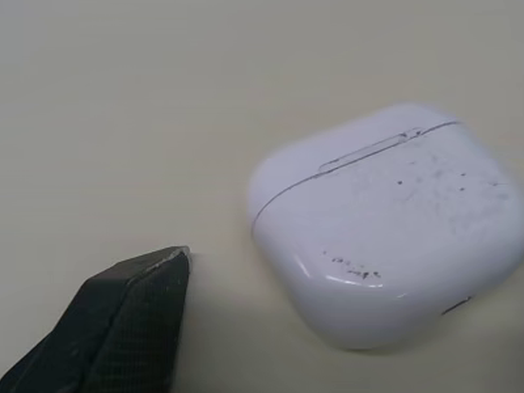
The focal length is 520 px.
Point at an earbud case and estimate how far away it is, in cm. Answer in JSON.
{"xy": [389, 223], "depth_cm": 9.0}
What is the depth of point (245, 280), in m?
0.101
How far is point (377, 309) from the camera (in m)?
0.084
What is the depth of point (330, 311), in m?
0.084
